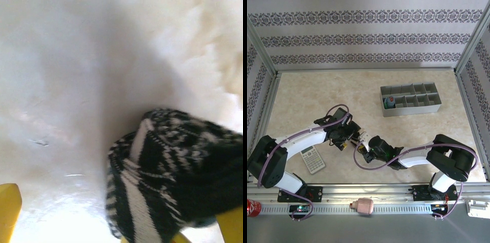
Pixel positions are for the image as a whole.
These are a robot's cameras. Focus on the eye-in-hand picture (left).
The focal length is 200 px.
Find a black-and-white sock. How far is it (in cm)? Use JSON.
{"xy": [185, 172], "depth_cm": 7.5}
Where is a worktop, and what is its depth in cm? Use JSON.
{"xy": [34, 76], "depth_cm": 8.5}
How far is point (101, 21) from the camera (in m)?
0.082
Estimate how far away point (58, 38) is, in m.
0.081
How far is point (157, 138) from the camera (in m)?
0.086
